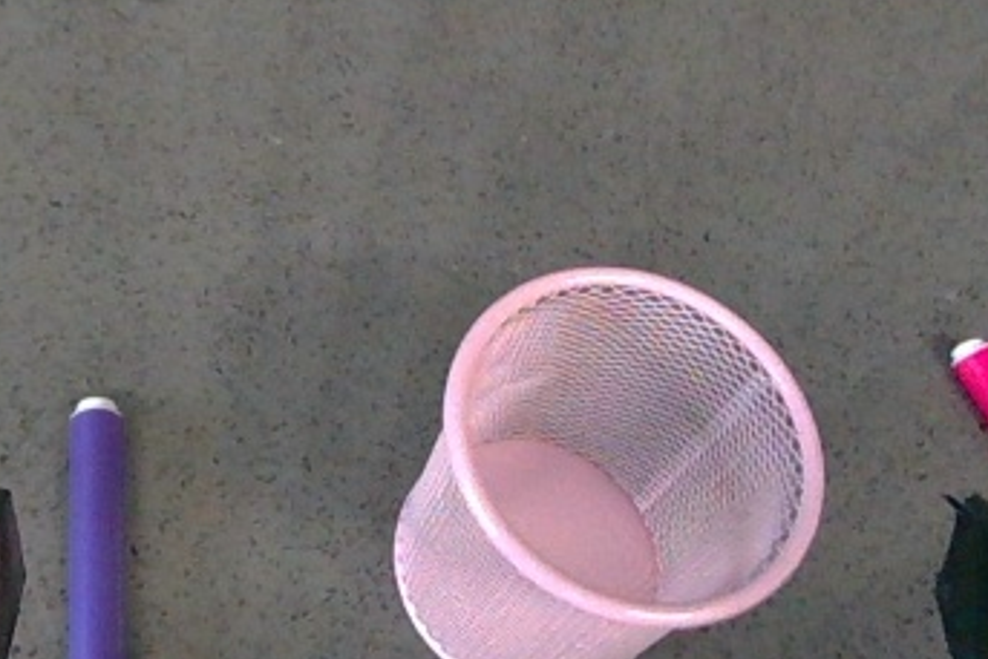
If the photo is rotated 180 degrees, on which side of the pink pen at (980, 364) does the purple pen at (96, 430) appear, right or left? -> Right.
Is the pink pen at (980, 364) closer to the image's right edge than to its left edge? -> Yes.
